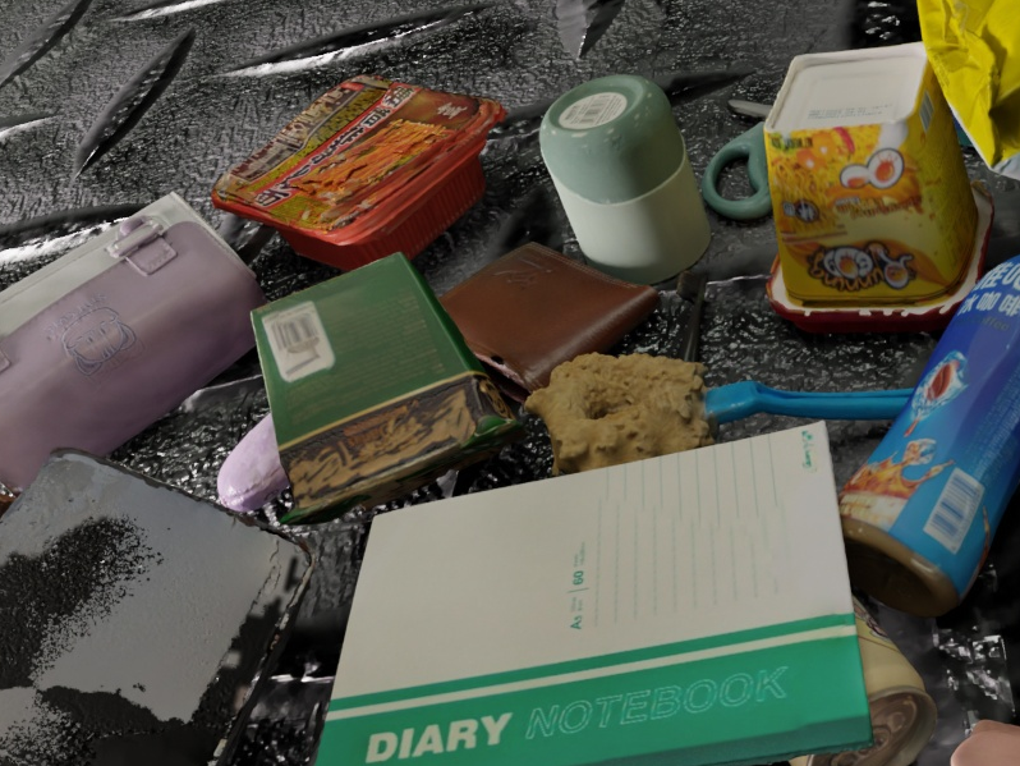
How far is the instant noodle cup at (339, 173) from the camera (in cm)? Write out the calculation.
Endpoints: (297, 253), (492, 100)
Physical size ≈ 17.6 cm
Apparent size = √((492 − 297)² + (253 − 100)²) = 248 px
Focal length ≈ 1170 px
Depth = focal length × physical size / apparent size = 1170 × 17.6 / 248 = 83.0 cm
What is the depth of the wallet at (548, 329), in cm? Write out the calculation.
Endpoints: (500, 385), (654, 289)
Physical size ≈ 10.9 cm
Apparent size = √((654 − 500)² + (385 − 289)²) = 181 px
Depth = focal length × physical size / apparent size = 1170 × 10.9 / 181 = 70.5 cm
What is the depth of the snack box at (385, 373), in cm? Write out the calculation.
Endpoints: (285, 517), (521, 424)
Physical size ≈ 12.7 cm
Apparent size = √((521 − 285)² + (517 − 424)²) = 254 px
Depth = focal length × physical size / apparent size = 1170 × 12.7 / 254 = 58.5 cm
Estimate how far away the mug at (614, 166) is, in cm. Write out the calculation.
Endpoints: (588, 81), (662, 282)
Physical size ≈ 13.2 cm
Apparent size = √((662 − 588)² + (282 − 81)²) = 214 px
Depth = focal length × physical size / apparent size = 1170 × 13.2 / 214 = 72.2 cm
